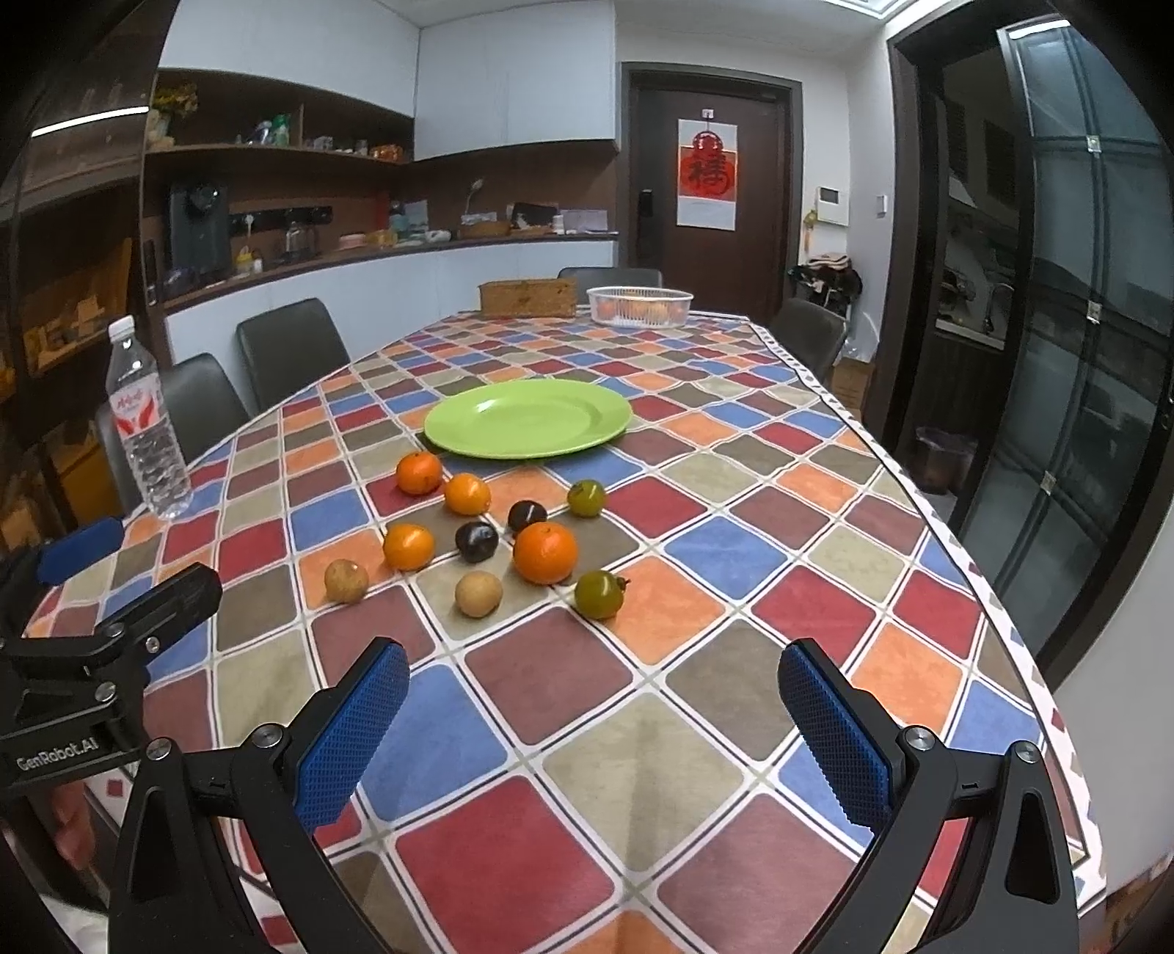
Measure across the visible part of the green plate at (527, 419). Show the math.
Real span ≈ 21.7 cm
Edge pixels: (424, 425), (631, 413)
Apparent span = sqrt((631 - 424)^2 + (425 - 413)^2) = 207 px
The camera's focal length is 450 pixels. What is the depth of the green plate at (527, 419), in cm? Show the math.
Depth = focal length * real span / apparent span = 450 * 21.7 / 207 = 47.2 cm
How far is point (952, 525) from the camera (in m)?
1.23
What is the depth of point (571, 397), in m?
0.53
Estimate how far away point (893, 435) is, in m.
1.80
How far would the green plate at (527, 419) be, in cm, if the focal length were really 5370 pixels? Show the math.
Depth = focal length * real span / apparent span = 5370 * 21.7 / 207 = 562.9 cm
